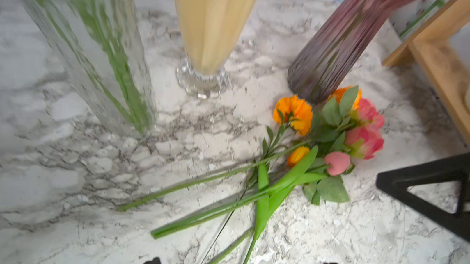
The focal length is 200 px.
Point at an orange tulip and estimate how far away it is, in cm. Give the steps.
Position in the image: (297, 154)
Opposite edges: (288, 164), (306, 147)
Apparent size = sqrt((306 - 288)^2 + (164 - 147)^2) = 25 px
Actual size: about 4.4 cm
Depth = focal length * actual size / apparent size = 200 * 4.4 / 25 = 35.2 cm
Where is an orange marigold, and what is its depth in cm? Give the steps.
Position in the image: (296, 113)
Opposite edges: (276, 103), (311, 122)
Apparent size = sqrt((311 - 276)^2 + (122 - 103)^2) = 40 px
Actual size: about 7.1 cm
Depth = focal length * actual size / apparent size = 200 * 7.1 / 40 = 35.5 cm
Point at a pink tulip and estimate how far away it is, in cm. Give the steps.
Position in the image: (338, 162)
Opposite edges: (335, 151), (340, 173)
Apparent size = sqrt((340 - 335)^2 + (173 - 151)^2) = 23 px
Actual size: about 3.6 cm
Depth = focal length * actual size / apparent size = 200 * 3.6 / 23 = 31.3 cm
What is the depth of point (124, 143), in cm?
29.7
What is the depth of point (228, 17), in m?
0.21
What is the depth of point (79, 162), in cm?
27.4
